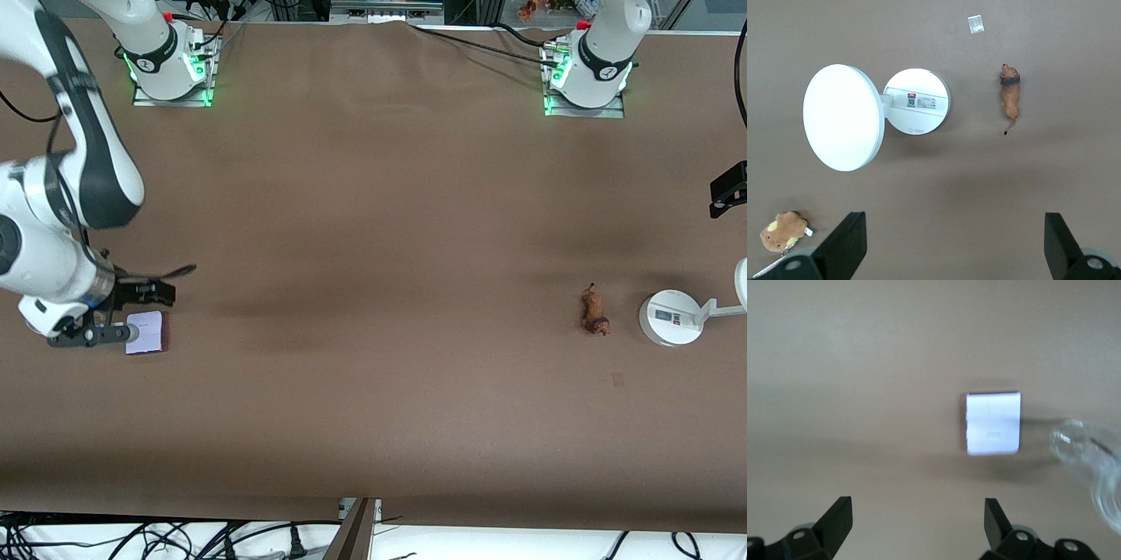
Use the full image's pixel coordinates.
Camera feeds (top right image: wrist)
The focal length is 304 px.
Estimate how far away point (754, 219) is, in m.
0.618
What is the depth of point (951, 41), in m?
0.561
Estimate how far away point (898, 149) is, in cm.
58.8
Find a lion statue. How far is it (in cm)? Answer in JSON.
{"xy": [1011, 93], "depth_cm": 51.4}
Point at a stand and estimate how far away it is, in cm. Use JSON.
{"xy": [916, 101], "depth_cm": 54.4}
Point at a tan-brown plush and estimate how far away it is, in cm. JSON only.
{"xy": [784, 230], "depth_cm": 58.6}
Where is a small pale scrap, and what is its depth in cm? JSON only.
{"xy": [975, 24], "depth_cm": 55.5}
